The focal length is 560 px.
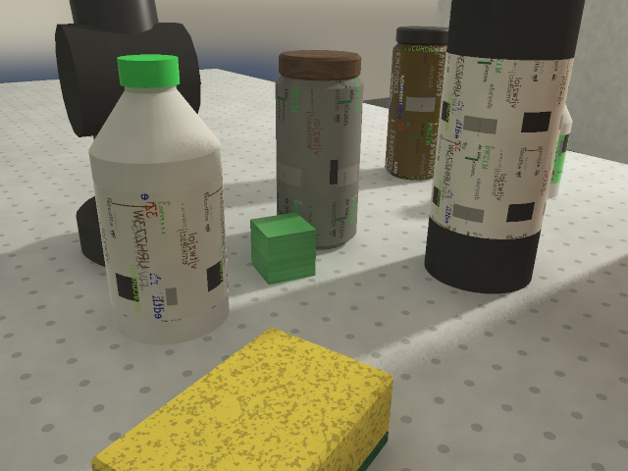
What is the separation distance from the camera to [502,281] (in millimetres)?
371

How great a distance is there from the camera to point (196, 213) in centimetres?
29.4

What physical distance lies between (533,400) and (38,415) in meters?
0.237

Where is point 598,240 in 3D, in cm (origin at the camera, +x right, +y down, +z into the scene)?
(23.3, 0.4, 45.8)

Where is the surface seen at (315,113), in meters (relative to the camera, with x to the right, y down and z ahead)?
(0.001, -0.084, 0.386)

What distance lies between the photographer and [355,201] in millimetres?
432

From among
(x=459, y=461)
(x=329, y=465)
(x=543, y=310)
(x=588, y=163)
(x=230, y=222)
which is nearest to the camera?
(x=329, y=465)

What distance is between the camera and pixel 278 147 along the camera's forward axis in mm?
416

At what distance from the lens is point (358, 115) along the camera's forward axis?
403 millimetres

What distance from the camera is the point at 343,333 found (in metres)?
0.328

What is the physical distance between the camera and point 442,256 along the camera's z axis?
1.253ft

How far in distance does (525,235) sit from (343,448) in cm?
21.4

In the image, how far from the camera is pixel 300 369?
0.777ft

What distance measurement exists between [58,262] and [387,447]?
28.1 centimetres

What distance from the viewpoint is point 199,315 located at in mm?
316

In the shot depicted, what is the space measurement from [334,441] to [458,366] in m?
0.123

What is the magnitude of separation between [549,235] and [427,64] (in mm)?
205

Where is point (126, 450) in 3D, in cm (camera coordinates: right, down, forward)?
(-6.5, 7.5, 19.4)

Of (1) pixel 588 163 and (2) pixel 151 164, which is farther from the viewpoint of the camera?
(1) pixel 588 163

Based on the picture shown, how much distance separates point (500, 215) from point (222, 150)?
1.408 ft

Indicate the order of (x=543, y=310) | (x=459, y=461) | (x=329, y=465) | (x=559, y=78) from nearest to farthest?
(x=329, y=465) → (x=459, y=461) → (x=559, y=78) → (x=543, y=310)

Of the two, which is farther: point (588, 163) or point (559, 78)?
point (588, 163)

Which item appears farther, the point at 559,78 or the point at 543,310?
the point at 543,310
